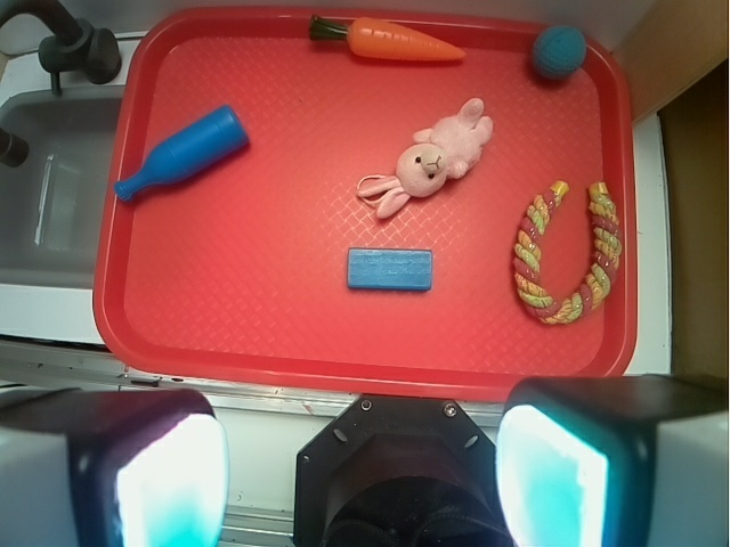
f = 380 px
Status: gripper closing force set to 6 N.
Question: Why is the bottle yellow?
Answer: The bottle isn't yellow; it is blue.

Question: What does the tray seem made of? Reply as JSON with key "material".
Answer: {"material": "plastic"}

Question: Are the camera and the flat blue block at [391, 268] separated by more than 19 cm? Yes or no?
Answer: Yes

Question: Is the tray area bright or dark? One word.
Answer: Bright

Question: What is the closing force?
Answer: 6 N

